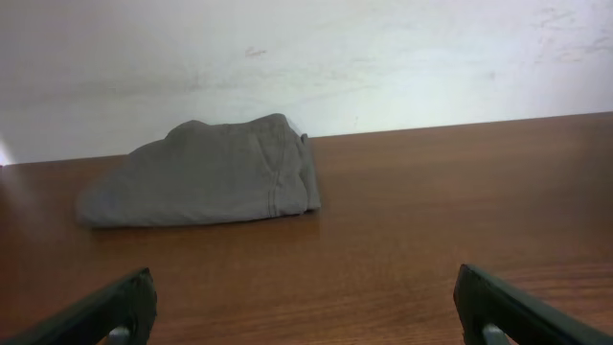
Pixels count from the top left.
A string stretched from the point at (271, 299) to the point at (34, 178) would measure 53 centimetres.
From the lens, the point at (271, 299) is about 30 centimetres away.
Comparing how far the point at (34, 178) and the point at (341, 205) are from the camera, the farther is the point at (34, 178).
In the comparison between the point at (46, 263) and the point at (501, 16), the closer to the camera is the point at (46, 263).
